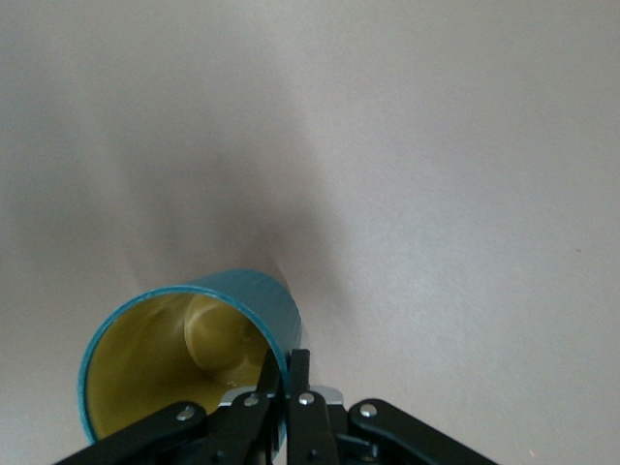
How much more depth does the surface at (167,228) have than the surface at (414,442), in centimeters?
=> around 15.8 centimeters
I'd like the distance from the camera to the surface at (227,182). (in centimeters)
=> around 25.0 centimeters
Can you estimate how far the surface at (167,228) is from the surface at (227,182), in centimeters?
=> around 5.2 centimeters
